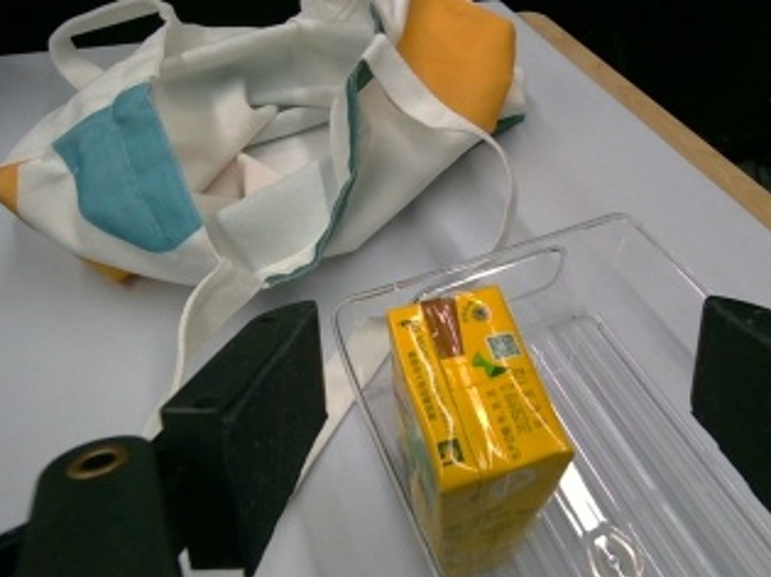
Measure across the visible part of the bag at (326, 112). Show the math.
Physical size ≈ 31.9 cm
Edge pixels: (51, 236), (513, 30)
Apparent size = √((513 − 51)² + (236 − 30)²) = 506 px
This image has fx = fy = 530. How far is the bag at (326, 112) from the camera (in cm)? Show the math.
Depth = focal length × physical size / apparent size = 530 × 31.9 / 506 = 33.4 cm
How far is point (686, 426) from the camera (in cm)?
28.1
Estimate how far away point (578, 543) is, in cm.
24.0
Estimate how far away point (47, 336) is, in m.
0.29
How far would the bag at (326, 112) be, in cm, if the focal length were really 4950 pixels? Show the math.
Depth = focal length × physical size / apparent size = 4950 × 31.9 / 506 = 312.1 cm
